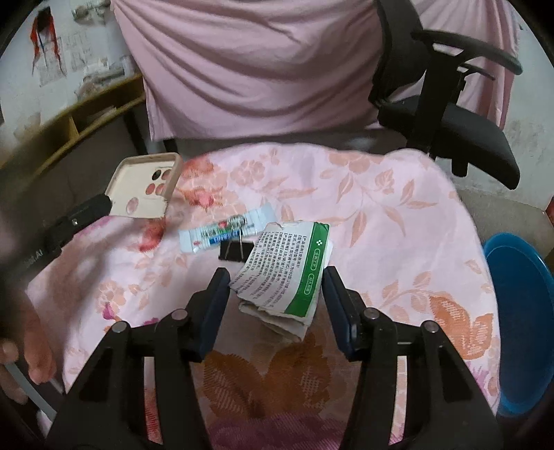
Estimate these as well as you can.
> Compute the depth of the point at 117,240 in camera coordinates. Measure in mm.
The point at 117,240 sits about 175 millimeters away.
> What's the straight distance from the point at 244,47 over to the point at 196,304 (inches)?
Estimated: 37.0 inches.
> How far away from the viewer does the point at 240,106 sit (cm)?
Depth: 84.0 centimeters.
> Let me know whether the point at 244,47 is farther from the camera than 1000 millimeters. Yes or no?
no
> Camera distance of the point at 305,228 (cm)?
It's 12.9 centimeters away.
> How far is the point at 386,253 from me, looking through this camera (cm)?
Depth: 13.0 centimeters.
